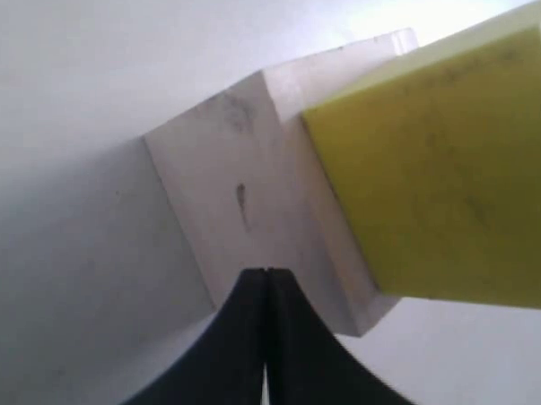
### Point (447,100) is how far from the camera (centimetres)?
9.1 centimetres.

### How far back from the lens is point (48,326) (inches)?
5.8 inches.

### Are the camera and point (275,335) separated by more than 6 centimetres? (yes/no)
Yes.

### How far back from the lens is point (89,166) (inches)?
6.3 inches.

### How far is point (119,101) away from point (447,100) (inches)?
5.0 inches.

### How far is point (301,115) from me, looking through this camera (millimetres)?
120 millimetres.

